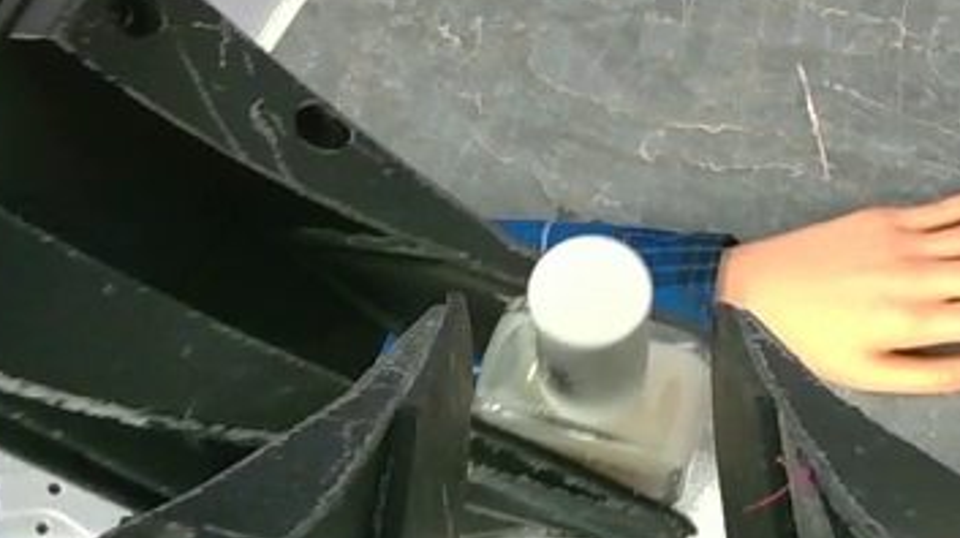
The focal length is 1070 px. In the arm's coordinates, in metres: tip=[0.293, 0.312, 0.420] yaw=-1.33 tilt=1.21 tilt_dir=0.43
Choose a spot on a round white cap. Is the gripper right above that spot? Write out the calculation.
Round white cap: pixel (591, 289)
Going straight down, the gripper lands at: (592, 329)
Error right in the picture ~ 0.008 m
Error up in the picture ~ 0.002 m
Picture right, in the arm's axes = (cos(yaw), sin(yaw)) = (cos(-1.33), sin(-1.33)) = (0.238, -0.971)
Picture up, in the arm's axes = (-sin(yaw), cos(yaw)) = (0.971, 0.238)
Move = error right * picture right + error up * picture up = 0.008 * (0.238, -0.971) + 0.002 * (0.971, 0.238) = (0.004, -0.007) m
Target = tip + move = (0.293, 0.312) + (0.004, -0.007) = (0.297, 0.305) m
Distance to move = sqrt(0.004**2 + (-0.007)**2) = 0.008 m
Lined up (within 0.02 m)? 0.008 < 0.02, so yes
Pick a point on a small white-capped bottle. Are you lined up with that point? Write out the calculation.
Small white-capped bottle: pixel (586, 376)
Going straight down, the gripper lands at: (592, 329)
Error right in the picture ~ 0.001 m
Error up in the picture ~ -0.007 m
Picture right, in the arm's axes = (cos(yaw), sin(yaw)) = (cos(-1.33), sin(-1.33)) = (0.238, -0.971)
Picture up, in the arm's axes = (-sin(yaw), cos(yaw)) = (0.971, 0.238)
Move = error right * picture right + error up * picture up = 0.001 * (0.238, -0.971) + (-0.007) * (0.971, 0.238) = (-0.007, -0.003) m
Target = tip + move = (0.293, 0.312) + (-0.007, -0.003) = (0.286, 0.309) m
Distance to move = sqrt((-0.007)**2 + (-0.003)**2) = 0.008 m
Lined up (within 0.02 m)? 0.008 < 0.02, so yes
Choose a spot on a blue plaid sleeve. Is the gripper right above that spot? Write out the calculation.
Blue plaid sleeve: pixel (681, 259)
Going straight down, the gripper lands at: (592, 329)
Error right in the picture ~ -0.130 m (measured in the arm's xy plane; from this camera angle, the point appears right of the landing spot)
Error up in the picture ~ 0.098 m
Picture right, in the arm's axes = (cos(yaw), sin(yaw)) = (cos(-1.33), sin(-1.33)) = (0.238, -0.971)
Picture up, in the arm's axes = (-sin(yaw), cos(yaw)) = (0.971, 0.238)
Move = error right * picture right + error up * picture up = -0.130 * (0.238, -0.971) + 0.098 * (0.971, 0.238) = (0.064, 0.150) m
Target = tip + move = (0.293, 0.312) + (0.064, 0.150) = (0.357, 0.462) m
Distance to move = sqrt(0.064**2 + 0.150**2) = 0.163 m
Lined up (within 0.02 m)? 0.163 >= 0.02, so no
